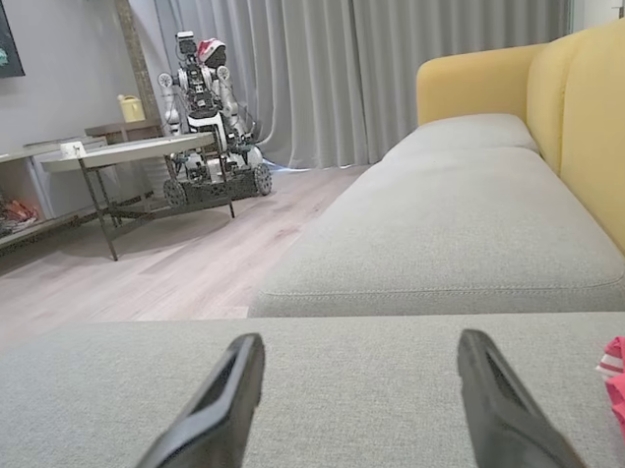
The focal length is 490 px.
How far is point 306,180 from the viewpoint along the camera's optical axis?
348.5 cm

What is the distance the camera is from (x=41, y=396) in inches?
17.58

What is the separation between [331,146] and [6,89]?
6.967 ft

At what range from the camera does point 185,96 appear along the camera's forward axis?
307.1cm

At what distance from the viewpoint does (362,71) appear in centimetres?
367.5

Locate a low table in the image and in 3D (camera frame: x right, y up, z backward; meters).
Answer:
[125,152], at (-0.814, 0.352, -2.236)

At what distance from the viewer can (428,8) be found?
339.9 cm

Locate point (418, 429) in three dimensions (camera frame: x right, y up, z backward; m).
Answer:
(0.069, -0.126, -0.304)

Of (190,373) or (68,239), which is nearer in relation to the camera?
(190,373)

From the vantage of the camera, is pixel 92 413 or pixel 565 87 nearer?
pixel 92 413

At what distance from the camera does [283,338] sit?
472mm

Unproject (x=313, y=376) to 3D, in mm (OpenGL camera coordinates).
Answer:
(1, -116, -390)

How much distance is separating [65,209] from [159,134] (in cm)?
95.6

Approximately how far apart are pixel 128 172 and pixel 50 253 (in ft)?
3.24

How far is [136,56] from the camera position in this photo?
3.63 metres

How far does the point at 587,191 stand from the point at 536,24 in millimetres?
2655

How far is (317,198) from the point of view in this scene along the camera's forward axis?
284.7cm

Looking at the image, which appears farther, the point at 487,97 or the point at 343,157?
the point at 343,157
